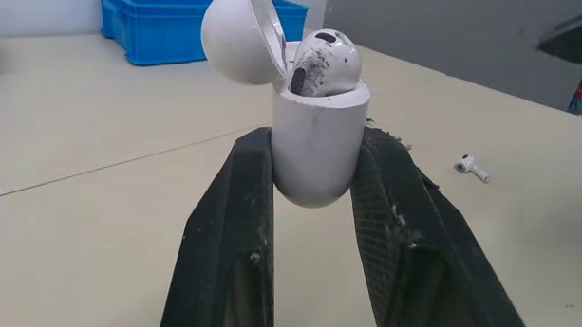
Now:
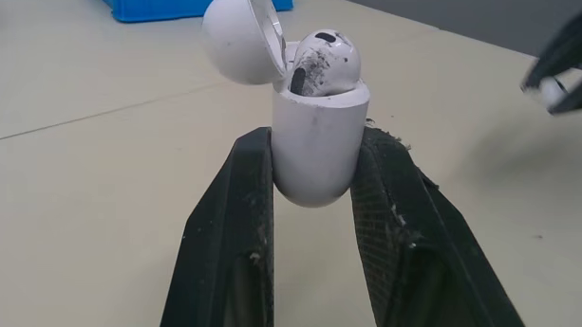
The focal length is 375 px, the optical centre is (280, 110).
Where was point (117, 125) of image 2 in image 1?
[132, 176]
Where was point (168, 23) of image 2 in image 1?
[180, 66]
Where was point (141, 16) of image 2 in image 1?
[154, 59]
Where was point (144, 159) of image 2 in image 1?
[161, 215]
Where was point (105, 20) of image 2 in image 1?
[119, 62]
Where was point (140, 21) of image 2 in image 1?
[153, 64]
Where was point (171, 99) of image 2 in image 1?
[185, 148]
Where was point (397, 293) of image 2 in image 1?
on the gripper
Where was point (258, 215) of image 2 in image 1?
on the gripper
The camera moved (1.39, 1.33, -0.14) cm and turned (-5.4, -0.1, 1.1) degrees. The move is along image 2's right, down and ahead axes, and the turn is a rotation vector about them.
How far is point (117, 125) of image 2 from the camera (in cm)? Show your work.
Same point in image 1: (132, 176)
Lens distortion: small
Corrected for the turn = (132, 176) rotated by (5.4, 0.1, -1.1) degrees = (136, 143)
Parallax in x = 136 - 117 = 19 px
Pixels from centre = 136 - 280 = -144 px
Depth = (focal length * move right - pixels from centre * move ahead) / parallax = (375 * 1.39 - (-144) * (-0.14)) / 19 = (521.25 - 20.16) / 19 = 501.09 / 19 = 26.4 cm
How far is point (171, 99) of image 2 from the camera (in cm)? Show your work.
Same point in image 1: (185, 148)
Lens distortion: small
Corrected for the turn = (185, 148) rotated by (5.4, 0.1, -1.1) degrees = (187, 114)
Parallax in x = 187 - 171 = 16 px
Pixels from centre = 187 - 280 = -93 px
Depth = (focal length * move right - pixels from centre * move ahead) / parallax = (375 * 1.39 - (-93) * (-0.14)) / 16 = (521.25 - 13.02) / 16 = 508.23 / 16 = 31.8 cm
